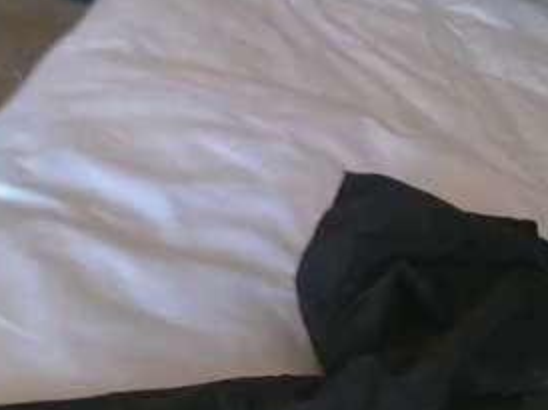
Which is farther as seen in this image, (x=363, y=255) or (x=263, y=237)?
(x=263, y=237)

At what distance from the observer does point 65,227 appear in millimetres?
505

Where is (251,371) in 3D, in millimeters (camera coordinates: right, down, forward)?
(-13, 93, 437)

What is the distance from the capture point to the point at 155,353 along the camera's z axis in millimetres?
424

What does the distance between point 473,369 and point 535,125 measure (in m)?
0.643

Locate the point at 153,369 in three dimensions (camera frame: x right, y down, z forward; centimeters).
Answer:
(-6.3, 8.6, 41.2)

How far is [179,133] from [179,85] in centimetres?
9.8

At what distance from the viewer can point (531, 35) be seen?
143.8cm

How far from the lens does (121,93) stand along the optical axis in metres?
0.699

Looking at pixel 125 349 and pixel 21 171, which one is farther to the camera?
pixel 21 171

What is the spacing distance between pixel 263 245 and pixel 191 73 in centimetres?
27.5

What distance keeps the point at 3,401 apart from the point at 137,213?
0.657 feet

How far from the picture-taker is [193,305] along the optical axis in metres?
0.473

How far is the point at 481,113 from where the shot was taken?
0.906m

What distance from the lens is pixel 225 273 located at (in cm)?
51.0

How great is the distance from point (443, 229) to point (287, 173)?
0.254 metres

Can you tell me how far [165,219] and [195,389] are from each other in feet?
0.664

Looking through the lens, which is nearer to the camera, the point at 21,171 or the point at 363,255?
the point at 363,255

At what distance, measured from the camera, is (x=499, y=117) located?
0.923 meters

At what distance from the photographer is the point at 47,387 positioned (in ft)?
1.247

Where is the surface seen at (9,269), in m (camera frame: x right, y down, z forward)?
(-0.149, 0.037, 0.453)
